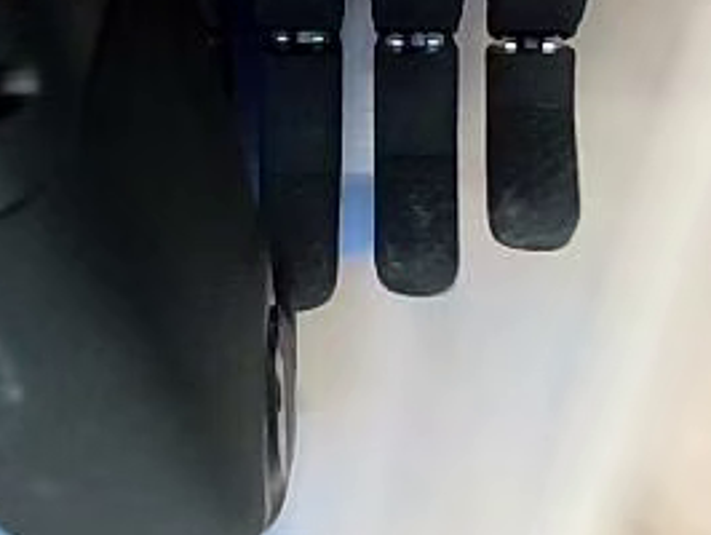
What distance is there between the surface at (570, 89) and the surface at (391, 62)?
~3.0 centimetres
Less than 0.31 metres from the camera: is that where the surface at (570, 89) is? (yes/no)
yes
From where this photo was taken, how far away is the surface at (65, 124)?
~5.1 centimetres
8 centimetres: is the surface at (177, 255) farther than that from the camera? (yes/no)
no
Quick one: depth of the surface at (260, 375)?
~8.3 centimetres
